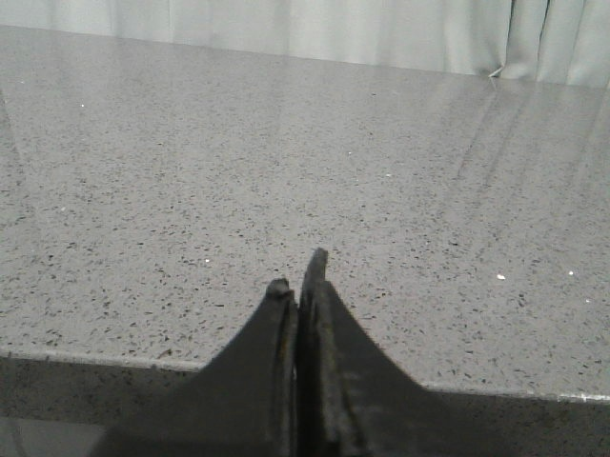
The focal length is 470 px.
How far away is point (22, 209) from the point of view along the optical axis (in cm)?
27.3

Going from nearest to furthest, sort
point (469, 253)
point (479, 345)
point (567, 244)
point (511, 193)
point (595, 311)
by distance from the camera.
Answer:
point (479, 345)
point (595, 311)
point (469, 253)
point (567, 244)
point (511, 193)

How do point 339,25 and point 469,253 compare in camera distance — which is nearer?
point 469,253

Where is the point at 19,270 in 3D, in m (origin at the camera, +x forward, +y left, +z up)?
(0.225, 0.137, -0.030)

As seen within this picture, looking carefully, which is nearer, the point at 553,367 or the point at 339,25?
the point at 553,367

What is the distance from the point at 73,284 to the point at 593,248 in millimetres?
301

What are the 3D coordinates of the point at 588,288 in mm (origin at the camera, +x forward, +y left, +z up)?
(259, -156, -44)

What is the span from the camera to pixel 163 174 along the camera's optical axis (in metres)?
0.332

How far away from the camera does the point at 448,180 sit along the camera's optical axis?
0.371 metres

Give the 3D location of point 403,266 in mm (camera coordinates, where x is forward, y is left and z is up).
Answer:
(260, -54, -33)

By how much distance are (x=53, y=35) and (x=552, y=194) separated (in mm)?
707

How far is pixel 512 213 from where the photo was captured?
331mm

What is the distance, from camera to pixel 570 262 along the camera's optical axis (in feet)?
0.921

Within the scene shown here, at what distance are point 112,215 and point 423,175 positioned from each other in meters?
0.233

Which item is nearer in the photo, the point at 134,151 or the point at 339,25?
the point at 134,151

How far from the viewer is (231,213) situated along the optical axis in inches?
11.54

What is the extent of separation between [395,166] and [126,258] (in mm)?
230

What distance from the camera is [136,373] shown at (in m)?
0.184

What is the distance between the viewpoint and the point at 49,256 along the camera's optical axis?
0.237m

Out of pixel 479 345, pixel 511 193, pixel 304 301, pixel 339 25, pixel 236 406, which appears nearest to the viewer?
pixel 236 406

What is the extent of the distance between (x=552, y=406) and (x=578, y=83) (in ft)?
2.372

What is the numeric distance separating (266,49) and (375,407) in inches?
29.09

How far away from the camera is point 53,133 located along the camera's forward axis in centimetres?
37.7
